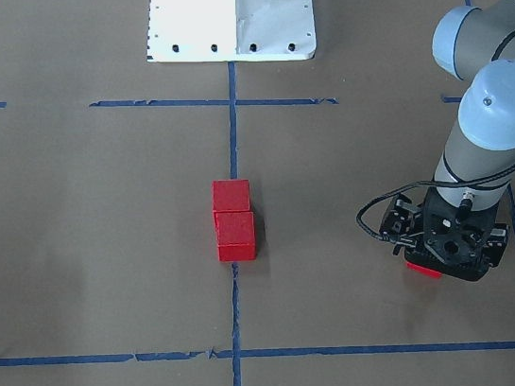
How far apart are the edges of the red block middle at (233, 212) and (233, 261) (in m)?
0.07
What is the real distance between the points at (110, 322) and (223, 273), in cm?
16.1
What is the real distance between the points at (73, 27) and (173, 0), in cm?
16.6
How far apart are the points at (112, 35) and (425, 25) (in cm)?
51.0
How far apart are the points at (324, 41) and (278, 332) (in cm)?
50.5
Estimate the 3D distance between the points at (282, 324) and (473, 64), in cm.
38.7
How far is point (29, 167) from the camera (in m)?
0.93
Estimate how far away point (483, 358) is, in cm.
84.5
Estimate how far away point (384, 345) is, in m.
0.85
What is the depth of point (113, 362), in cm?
82.2
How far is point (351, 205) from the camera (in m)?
0.93
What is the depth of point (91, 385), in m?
0.81
